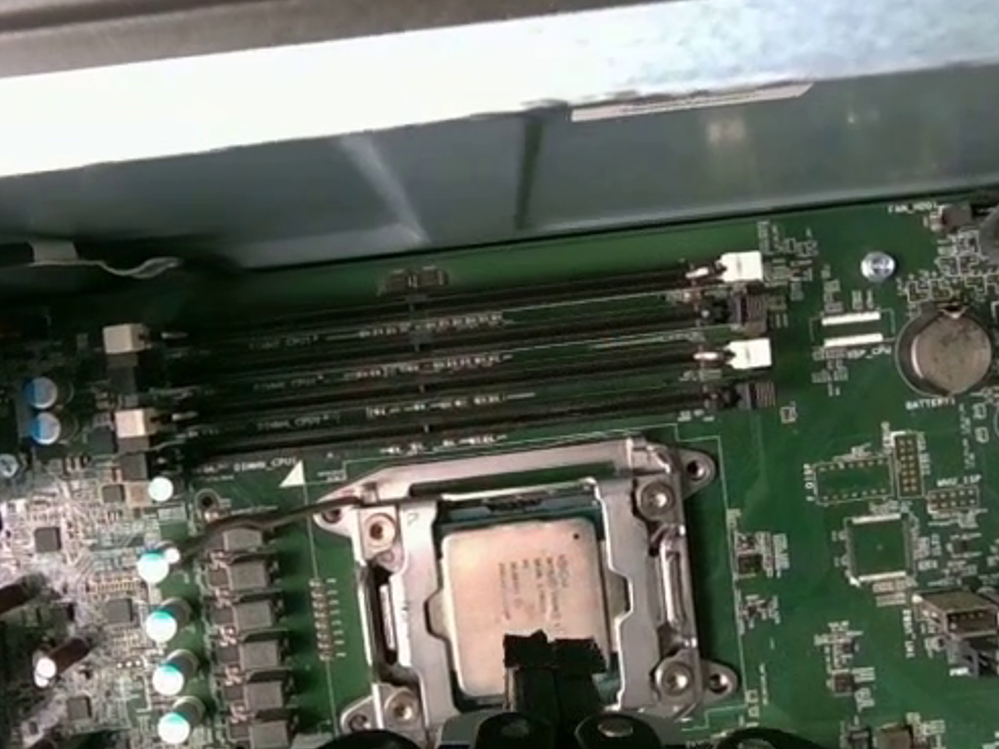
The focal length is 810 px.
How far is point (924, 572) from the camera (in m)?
0.209
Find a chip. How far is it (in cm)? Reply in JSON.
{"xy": [517, 579], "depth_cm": 20.1}
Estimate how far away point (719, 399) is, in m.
0.196
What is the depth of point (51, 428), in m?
0.200
